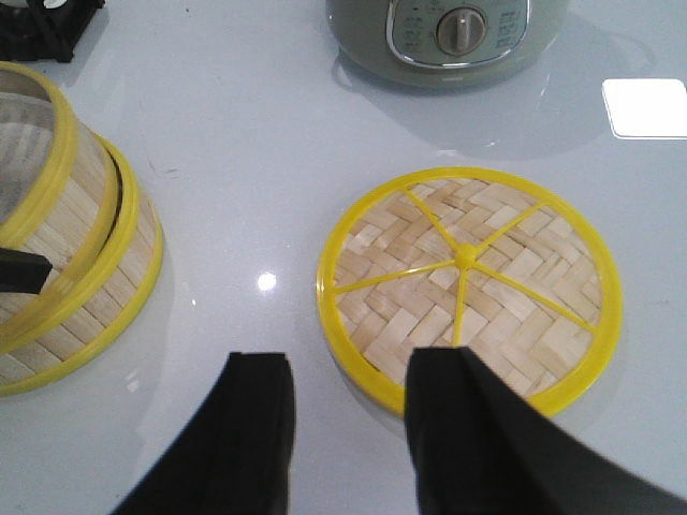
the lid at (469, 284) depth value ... 0.370 metres
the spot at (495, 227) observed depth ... 0.400 metres
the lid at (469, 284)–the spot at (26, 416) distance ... 0.329 metres
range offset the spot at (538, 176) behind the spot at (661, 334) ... 0.089 metres
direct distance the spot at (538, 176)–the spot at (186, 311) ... 0.323 metres
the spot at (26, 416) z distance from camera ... 0.381 metres
